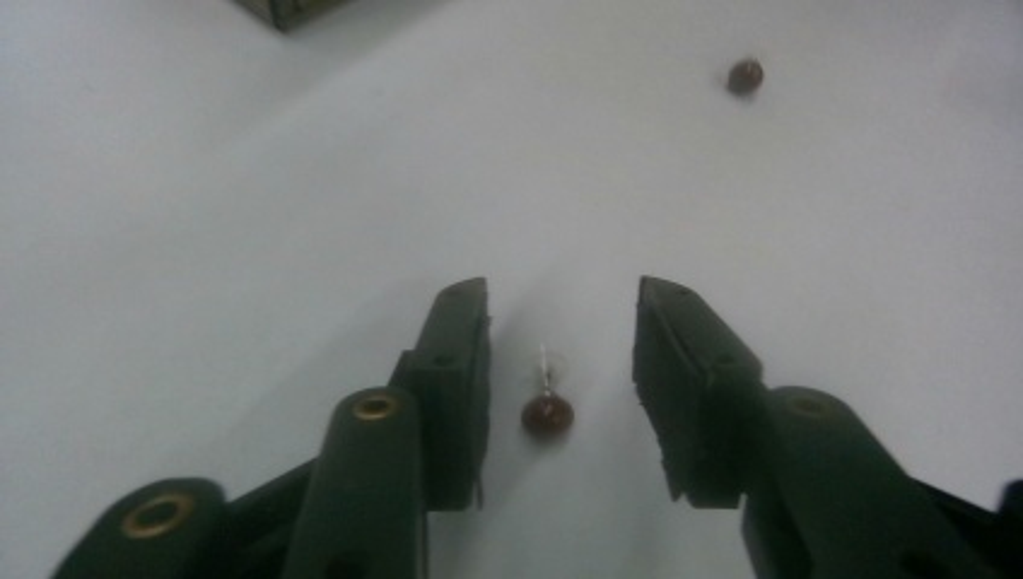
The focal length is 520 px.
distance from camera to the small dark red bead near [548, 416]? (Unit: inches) 4.4
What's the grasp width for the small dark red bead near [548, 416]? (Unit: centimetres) 1.1
